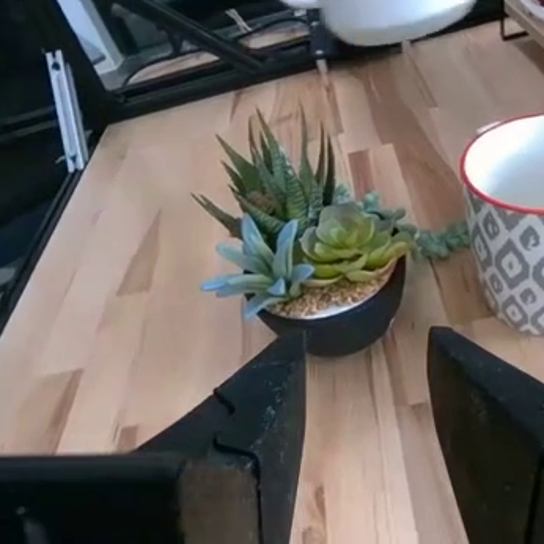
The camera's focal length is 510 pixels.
Operator: If the gripper wants to steer clear of the white mug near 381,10, which way should it move laterally?
Robot: left
Operator: what's the camera-frame offset from the white mug near 381,10 to the small plant near 352,246 (left/right, up/down, forward/back)? Answer in cm. Count right and up and forward as positive.
Robot: [-1.5, -12.9, +0.6]
Operator: Tell me the move, in the camera's own directions (left/right, up/down, forward/back), that brings the small plant near 352,246 to where the dark pot near 346,332 is. Answer in cm. Positive means right and up and forward.
Robot: [-0.3, -4.9, +0.7]
